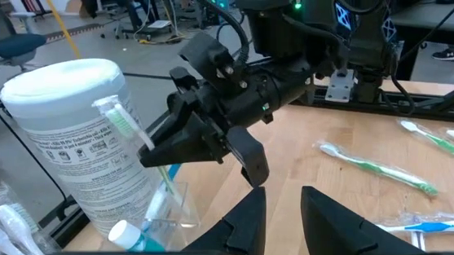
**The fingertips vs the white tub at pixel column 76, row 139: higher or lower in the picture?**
lower

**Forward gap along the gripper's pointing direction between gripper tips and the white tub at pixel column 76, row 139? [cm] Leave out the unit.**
13.9

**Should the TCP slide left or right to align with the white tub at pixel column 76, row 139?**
left

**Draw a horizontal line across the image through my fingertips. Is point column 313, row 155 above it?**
yes

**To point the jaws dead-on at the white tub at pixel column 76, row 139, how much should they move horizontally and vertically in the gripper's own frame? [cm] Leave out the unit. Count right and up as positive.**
(-18.2, -2.1)

